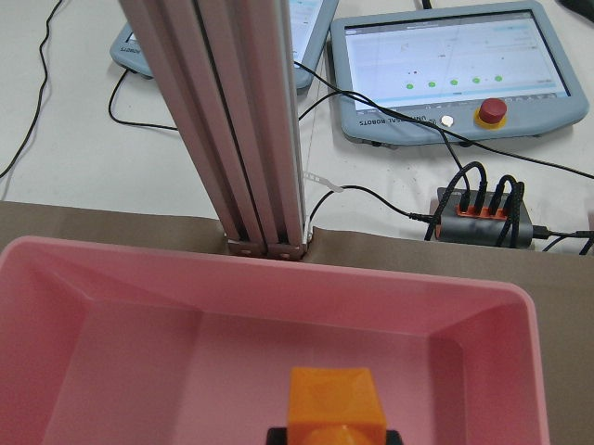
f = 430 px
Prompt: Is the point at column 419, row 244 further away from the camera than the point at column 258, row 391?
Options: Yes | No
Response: Yes

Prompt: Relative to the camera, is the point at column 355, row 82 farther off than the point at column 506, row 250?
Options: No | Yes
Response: Yes

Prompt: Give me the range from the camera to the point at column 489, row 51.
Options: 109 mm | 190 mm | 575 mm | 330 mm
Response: 575 mm

